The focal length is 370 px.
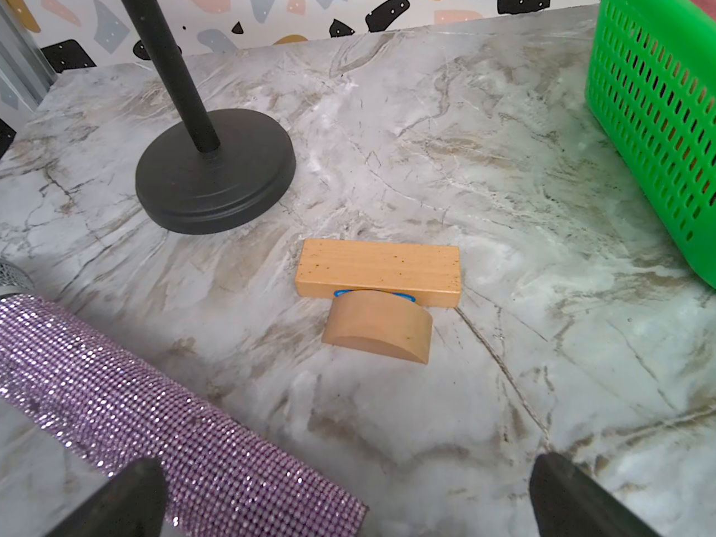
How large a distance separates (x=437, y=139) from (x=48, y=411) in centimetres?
26.3

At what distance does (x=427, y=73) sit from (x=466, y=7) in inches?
4.89

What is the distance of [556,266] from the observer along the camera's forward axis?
207 millimetres

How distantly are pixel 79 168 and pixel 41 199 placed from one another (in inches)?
1.32

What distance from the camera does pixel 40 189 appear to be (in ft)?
0.888

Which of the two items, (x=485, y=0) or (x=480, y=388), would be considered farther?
(x=485, y=0)

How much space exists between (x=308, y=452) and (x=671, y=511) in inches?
5.52

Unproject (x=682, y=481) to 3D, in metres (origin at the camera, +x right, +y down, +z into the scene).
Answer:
(0.126, 0.077, 0.148)

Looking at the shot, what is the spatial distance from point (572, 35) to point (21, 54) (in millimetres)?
536

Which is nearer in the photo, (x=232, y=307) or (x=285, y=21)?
(x=232, y=307)

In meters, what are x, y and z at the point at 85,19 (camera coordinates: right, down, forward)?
(-0.261, -0.224, 0.348)

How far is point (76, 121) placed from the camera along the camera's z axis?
1.046ft

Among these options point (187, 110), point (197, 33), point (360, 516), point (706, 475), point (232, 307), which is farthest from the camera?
point (197, 33)

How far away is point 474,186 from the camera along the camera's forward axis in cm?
24.6

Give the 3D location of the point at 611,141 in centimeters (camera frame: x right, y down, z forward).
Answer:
(17.7, -8.3, 26.2)

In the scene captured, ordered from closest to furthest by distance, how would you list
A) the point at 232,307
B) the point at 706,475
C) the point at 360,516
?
the point at 360,516, the point at 706,475, the point at 232,307

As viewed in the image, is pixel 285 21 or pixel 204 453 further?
pixel 285 21

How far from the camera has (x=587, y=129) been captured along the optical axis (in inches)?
10.69

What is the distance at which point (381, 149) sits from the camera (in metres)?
0.273

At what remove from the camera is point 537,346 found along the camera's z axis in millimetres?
182

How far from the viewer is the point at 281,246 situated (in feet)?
0.744

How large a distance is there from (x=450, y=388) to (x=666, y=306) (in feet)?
0.389

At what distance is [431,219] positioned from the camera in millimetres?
232
